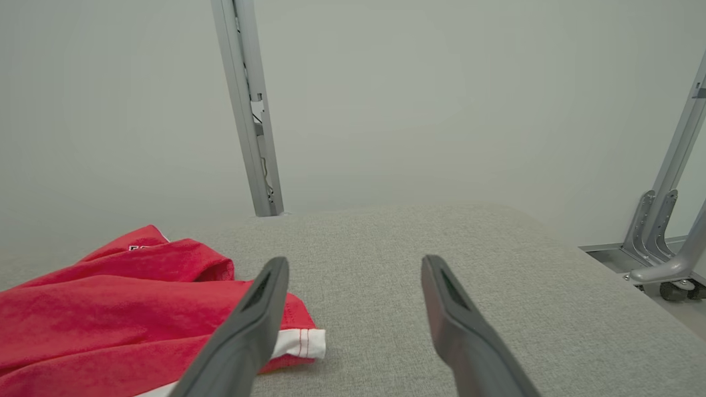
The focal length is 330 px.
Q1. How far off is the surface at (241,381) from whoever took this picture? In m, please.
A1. 0.069 metres

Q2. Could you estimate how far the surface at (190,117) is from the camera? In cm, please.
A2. 65.3 centimetres

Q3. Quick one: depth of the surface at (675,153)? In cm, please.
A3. 75.1 centimetres

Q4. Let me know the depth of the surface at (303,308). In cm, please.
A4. 25.3 centimetres

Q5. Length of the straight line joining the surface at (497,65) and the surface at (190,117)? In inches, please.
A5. 24.3 inches

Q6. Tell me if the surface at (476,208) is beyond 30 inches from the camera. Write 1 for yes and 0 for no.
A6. 0

